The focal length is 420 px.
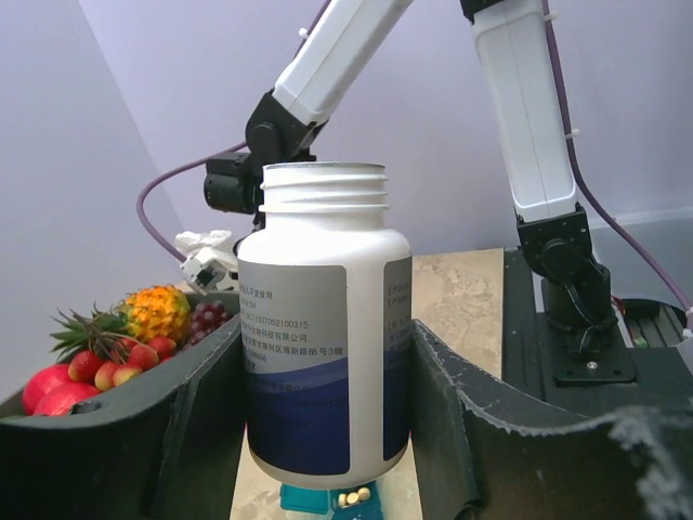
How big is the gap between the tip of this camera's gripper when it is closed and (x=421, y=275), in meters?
0.557

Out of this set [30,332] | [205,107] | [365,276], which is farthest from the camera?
[205,107]

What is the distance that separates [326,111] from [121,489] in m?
0.403

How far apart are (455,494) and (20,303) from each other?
0.788 meters

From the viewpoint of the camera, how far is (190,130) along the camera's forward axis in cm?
85.0

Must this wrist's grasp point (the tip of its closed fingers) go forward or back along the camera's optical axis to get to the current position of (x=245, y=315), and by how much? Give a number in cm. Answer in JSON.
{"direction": "back", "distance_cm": 3.5}

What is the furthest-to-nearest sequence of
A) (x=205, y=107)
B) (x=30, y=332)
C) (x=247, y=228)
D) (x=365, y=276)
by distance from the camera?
(x=247, y=228)
(x=205, y=107)
(x=30, y=332)
(x=365, y=276)

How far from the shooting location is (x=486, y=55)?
1.178 ft

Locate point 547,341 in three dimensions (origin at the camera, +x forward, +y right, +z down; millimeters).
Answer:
(464, 214, 87)

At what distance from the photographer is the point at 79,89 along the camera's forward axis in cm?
77.1

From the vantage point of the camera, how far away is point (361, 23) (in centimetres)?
37.3

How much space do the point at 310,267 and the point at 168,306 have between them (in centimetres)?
60.4

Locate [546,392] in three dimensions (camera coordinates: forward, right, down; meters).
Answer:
(0.404, 0.186, 0.125)

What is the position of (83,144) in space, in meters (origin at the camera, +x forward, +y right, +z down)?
(0.773, -0.499, -0.219)

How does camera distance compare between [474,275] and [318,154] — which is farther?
[318,154]

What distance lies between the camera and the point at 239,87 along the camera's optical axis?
77.5 centimetres

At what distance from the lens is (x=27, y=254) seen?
673 millimetres

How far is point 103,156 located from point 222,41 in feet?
1.047

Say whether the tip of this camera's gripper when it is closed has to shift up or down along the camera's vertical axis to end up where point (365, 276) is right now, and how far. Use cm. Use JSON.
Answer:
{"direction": "up", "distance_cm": 2.1}

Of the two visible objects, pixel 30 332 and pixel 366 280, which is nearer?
pixel 366 280

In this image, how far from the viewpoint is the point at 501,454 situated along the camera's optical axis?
0.204 feet

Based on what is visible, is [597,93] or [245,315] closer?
[245,315]

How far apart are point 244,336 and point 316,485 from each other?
0.044m

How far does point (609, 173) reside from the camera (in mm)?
657

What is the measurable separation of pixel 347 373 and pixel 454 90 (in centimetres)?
65.6

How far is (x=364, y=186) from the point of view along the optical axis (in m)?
0.108

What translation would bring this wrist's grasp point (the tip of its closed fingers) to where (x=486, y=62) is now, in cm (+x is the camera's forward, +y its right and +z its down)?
(21.4, 12.3, -19.8)
